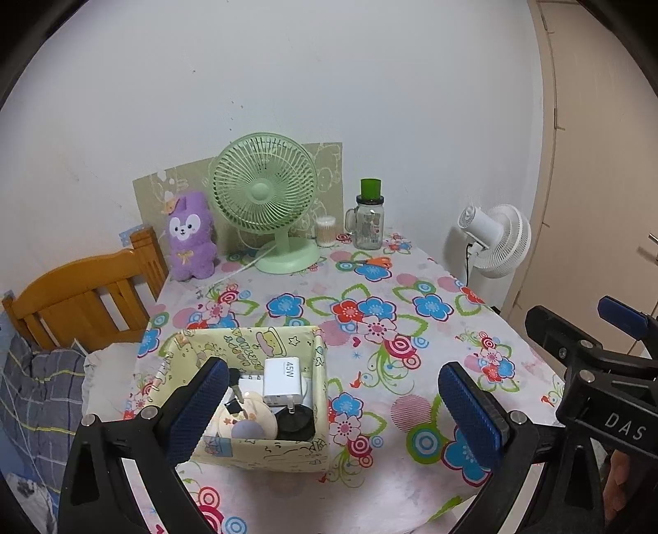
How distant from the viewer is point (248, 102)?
0.487m

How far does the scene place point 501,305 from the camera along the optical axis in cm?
135.5

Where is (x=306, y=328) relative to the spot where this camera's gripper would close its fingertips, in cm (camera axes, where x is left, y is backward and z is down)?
(3.0, -17.2, 1.5)

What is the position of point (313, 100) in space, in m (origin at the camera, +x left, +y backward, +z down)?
(0.049, -0.533, -0.494)

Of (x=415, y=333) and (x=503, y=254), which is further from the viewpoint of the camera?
(x=503, y=254)

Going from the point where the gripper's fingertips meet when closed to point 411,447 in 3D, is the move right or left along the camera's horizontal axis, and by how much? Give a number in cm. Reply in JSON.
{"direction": "right", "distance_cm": 9.8}

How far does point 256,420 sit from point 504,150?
122.1cm

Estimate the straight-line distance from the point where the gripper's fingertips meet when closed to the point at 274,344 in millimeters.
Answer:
194

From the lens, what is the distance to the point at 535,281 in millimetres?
1041

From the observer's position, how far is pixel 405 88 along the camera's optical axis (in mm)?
566

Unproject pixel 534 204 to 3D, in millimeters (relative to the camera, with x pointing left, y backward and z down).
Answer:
(-1050, -943, -428)

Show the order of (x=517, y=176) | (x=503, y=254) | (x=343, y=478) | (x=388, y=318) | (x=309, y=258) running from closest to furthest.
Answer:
(x=343, y=478) → (x=388, y=318) → (x=309, y=258) → (x=503, y=254) → (x=517, y=176)

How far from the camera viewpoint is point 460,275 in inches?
42.31

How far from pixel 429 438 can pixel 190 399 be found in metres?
0.294

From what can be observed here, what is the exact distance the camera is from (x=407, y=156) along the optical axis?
2.293 feet

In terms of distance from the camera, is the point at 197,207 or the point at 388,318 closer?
the point at 388,318

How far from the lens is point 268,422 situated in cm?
25.8

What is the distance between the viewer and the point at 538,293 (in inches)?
40.73

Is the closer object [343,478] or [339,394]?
[343,478]

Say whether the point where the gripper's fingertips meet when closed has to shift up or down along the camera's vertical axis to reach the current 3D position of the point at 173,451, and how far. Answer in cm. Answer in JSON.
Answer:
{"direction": "down", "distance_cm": 1.7}

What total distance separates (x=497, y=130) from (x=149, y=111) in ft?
3.927

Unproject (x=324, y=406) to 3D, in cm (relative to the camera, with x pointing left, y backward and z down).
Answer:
(0.7, -21.7, 11.1)

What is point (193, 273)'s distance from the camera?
57.7cm

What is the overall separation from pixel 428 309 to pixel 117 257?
0.817m

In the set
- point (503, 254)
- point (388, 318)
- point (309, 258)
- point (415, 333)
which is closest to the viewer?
point (415, 333)

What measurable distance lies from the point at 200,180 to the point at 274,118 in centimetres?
25.2

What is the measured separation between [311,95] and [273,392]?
0.678 metres
